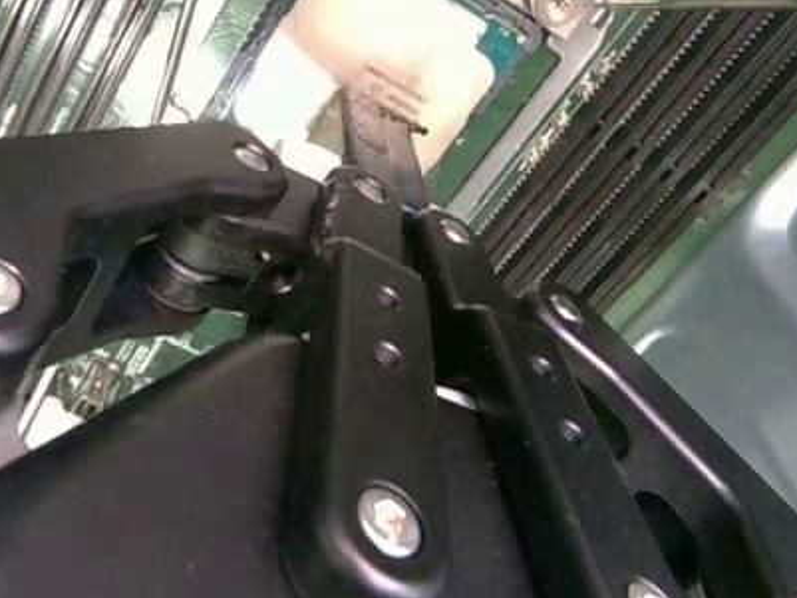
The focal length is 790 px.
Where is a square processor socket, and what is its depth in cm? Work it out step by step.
Pixel: (370, 28)
Edges: (281, 22), (459, 132)
Size in pixels = sqrt((459 - 281)^2 + (132 - 22)^2) = 209 px
Real size ≈ 4.4 cm
Depth = focal length * real size / size in pixels = 790 * 4.4 / 209 = 16.6 cm
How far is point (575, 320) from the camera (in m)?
0.116
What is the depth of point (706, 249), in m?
0.187
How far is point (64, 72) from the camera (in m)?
0.169
